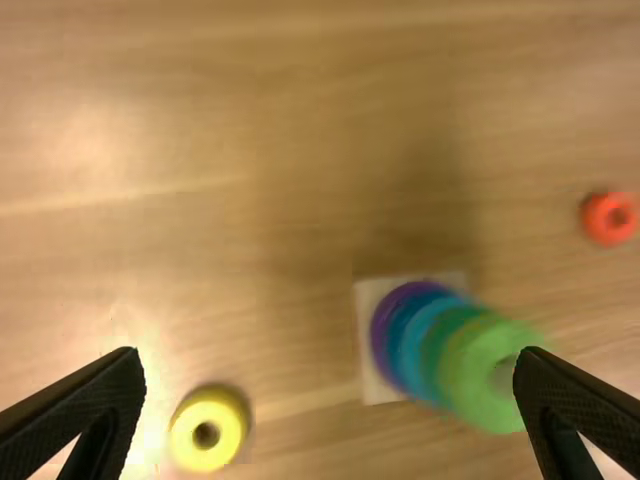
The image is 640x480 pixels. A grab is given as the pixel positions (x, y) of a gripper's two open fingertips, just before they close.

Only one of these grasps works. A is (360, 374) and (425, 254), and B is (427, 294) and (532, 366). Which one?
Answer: B

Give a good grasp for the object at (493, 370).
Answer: [[433, 425], [502, 295]]

